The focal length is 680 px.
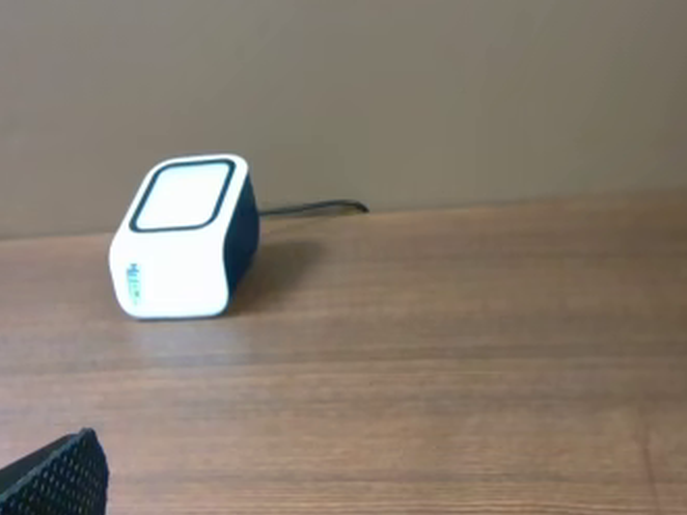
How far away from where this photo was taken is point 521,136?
0.59 metres

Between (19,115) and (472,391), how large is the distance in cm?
51.7

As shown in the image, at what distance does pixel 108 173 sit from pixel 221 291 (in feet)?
0.81

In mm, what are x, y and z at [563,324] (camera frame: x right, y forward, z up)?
(147, 436, -45)

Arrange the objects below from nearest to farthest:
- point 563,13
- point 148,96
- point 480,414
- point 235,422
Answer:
point 480,414 < point 235,422 < point 563,13 < point 148,96

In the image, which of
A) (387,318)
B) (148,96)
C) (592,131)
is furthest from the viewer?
(148,96)

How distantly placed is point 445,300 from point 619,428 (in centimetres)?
17.1

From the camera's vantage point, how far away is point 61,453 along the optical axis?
0.09 m

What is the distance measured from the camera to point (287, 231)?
2.102 ft

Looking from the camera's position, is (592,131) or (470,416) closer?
(470,416)

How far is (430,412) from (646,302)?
17.5 cm

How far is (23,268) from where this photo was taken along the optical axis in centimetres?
66.6

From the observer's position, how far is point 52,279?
632mm

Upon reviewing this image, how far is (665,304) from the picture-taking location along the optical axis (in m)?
0.43

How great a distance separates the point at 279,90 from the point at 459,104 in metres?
0.16

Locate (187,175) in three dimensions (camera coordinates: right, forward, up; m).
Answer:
(-0.123, 0.564, 0.067)

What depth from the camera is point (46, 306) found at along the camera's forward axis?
1.926 ft

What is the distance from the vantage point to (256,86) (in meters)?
0.61

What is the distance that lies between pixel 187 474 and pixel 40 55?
0.44 m

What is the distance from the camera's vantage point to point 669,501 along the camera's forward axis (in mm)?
300

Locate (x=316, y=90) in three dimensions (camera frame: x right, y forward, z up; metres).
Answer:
(-0.022, 0.605, 0.150)

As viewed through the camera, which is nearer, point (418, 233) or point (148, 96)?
point (418, 233)

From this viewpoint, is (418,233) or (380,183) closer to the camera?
(418,233)
